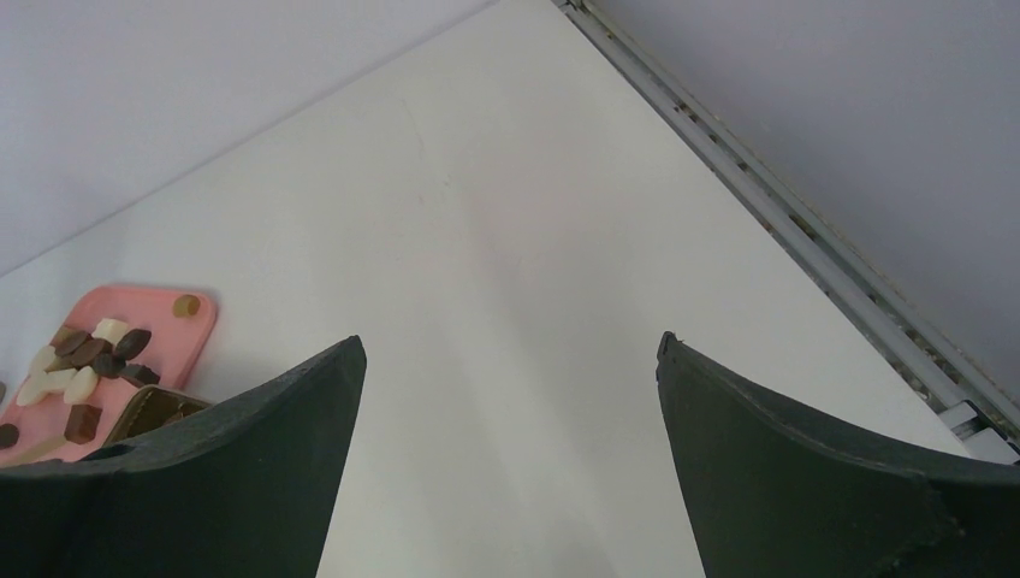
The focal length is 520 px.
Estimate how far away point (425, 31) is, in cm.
66.2
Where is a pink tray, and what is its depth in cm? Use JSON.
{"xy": [140, 306], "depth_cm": 58.1}
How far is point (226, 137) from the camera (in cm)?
66.8
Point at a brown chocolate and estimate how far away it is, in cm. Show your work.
Position in the image: (83, 420)
Edges: (77, 443), (87, 405)
Span in pixels = √((87 - 77)² + (443 - 405)²) = 39 px
True span ≈ 3.7 cm
Distance from the camera = focal length · true span / span in pixels = 520 · 3.7 / 39 = 49.3 cm
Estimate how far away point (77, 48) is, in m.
0.539
